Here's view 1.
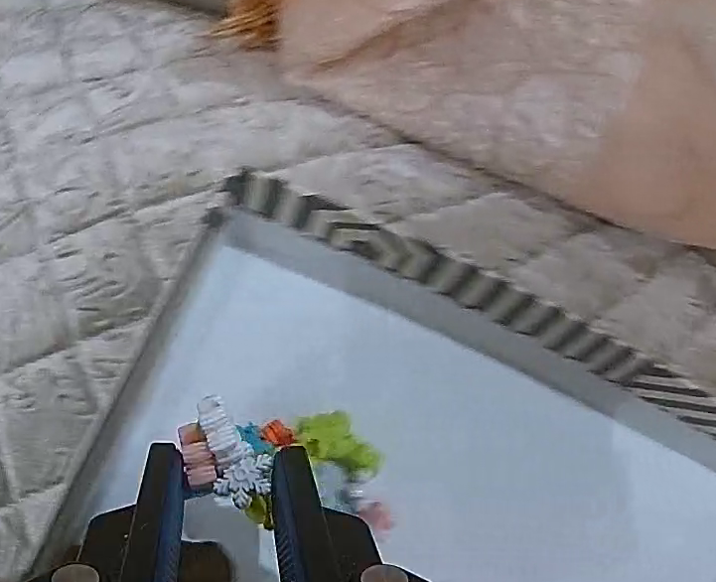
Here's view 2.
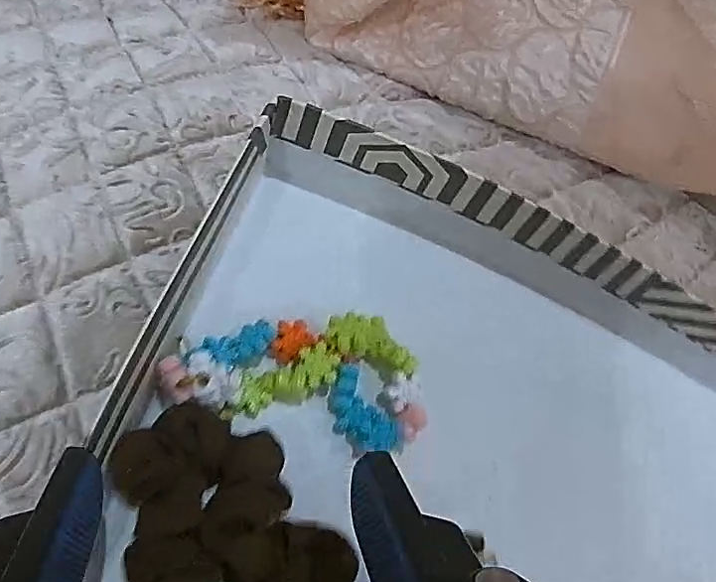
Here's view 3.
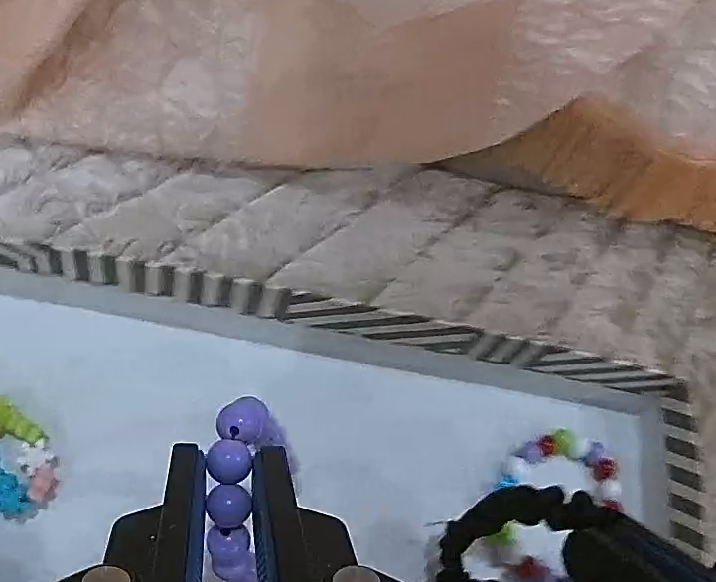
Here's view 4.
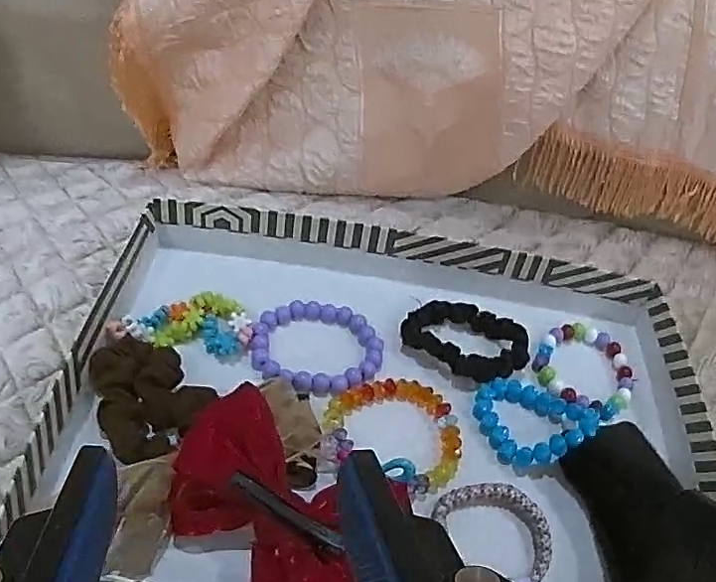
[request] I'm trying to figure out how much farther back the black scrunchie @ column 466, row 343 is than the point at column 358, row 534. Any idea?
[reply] Approximately 25.0 centimeters
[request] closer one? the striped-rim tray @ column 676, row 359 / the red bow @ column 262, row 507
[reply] The red bow
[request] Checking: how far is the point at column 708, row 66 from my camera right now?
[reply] Approximately 38.3 centimeters
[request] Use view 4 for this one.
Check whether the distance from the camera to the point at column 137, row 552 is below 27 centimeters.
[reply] Yes
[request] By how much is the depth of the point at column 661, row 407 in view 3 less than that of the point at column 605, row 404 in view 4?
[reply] 8.1 centimeters
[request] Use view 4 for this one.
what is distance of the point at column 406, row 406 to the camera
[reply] Approximately 31.1 centimeters
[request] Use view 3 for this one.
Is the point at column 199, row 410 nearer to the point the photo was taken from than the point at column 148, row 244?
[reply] Yes
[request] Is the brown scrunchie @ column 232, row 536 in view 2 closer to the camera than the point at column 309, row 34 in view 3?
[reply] Yes
